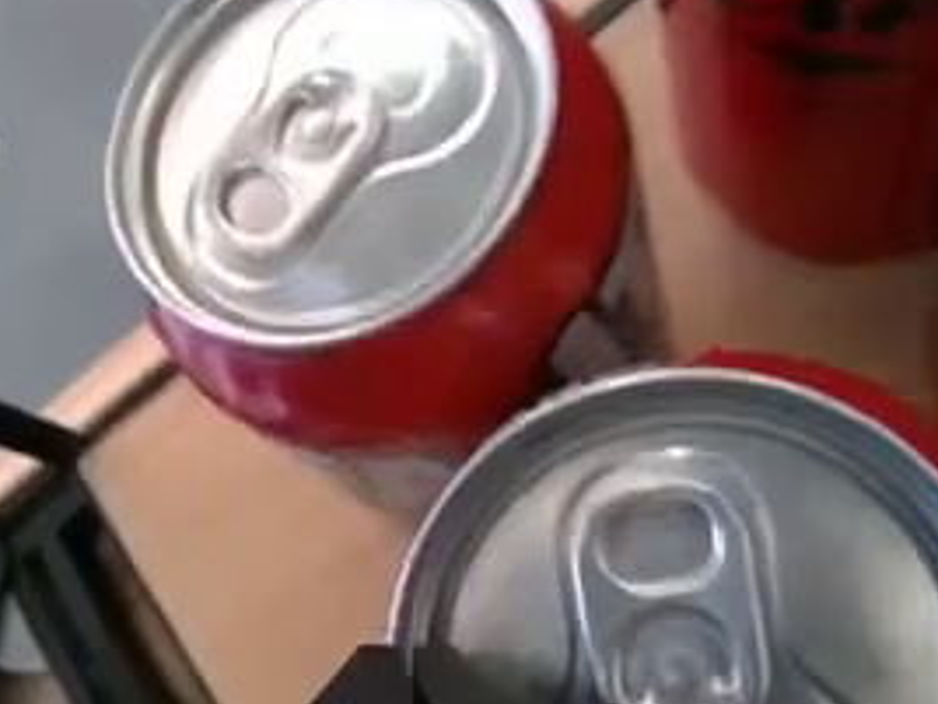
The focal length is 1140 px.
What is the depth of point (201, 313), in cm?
13.1
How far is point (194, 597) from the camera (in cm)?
25.6
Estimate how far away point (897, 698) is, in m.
0.101
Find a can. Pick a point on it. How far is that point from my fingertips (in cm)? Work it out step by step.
Where the fingertips would meet: at (413, 702), depth ≈ 11.0 cm
Can: at (376, 208), depth ≈ 12.6 cm
Ahead = object depth - fingertip depth = 12.6 - 11.0 = 1.6 cm
Right of the fingertips ≈ -0.3 cm
Down from the fingertips ≈ -5.2 cm
Distance = √(ahead² + right² + down²) = √(1.6² + (-0.3)² + (-5.2)²) = 5.4 cm
